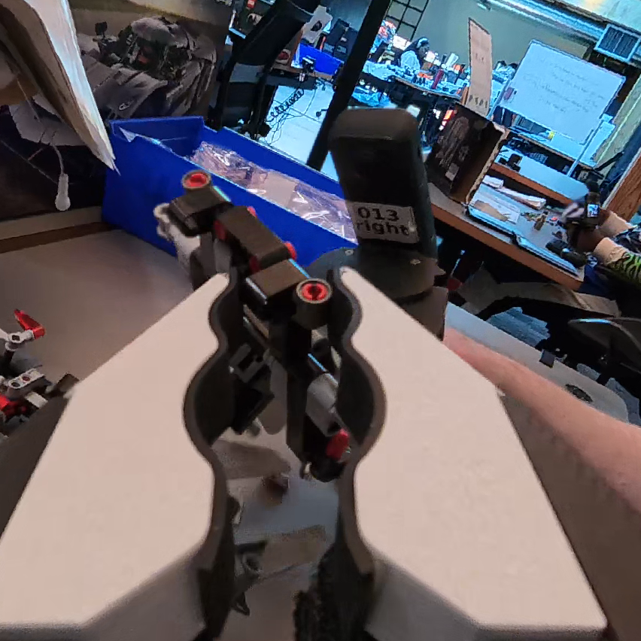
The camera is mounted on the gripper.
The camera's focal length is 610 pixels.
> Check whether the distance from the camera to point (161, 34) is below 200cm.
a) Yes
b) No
a
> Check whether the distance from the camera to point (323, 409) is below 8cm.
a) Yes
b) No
b
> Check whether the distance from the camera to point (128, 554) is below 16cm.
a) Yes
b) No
a
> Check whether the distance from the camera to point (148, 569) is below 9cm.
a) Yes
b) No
a
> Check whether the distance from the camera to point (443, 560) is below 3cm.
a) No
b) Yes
a
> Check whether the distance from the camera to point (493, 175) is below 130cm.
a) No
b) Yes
a
